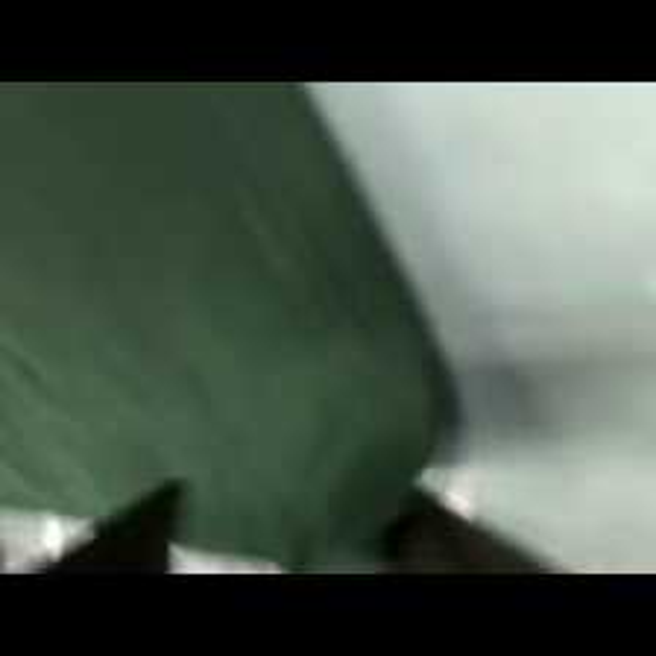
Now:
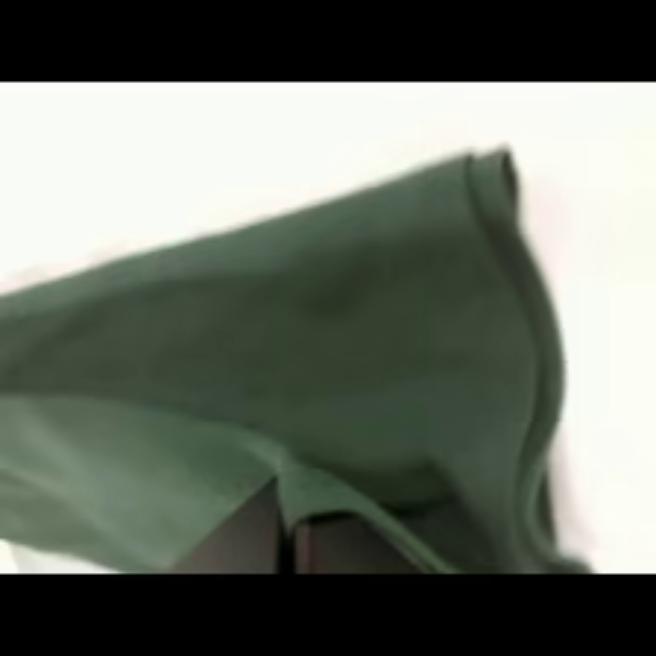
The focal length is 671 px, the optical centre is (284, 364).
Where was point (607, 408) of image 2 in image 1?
out of view
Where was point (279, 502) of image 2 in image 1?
on the gripper
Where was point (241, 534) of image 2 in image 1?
on the gripper
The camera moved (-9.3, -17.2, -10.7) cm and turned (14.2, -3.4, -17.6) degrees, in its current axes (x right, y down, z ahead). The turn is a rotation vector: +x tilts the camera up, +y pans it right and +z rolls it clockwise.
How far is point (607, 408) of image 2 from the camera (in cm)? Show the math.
Match in image 1: out of view, so can't triangulate
Depth by eye ≈ 20.1 cm
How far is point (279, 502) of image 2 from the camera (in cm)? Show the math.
Match in image 1: it moves with the camera, so can't triangulate
Depth by eye ≈ 17.6 cm
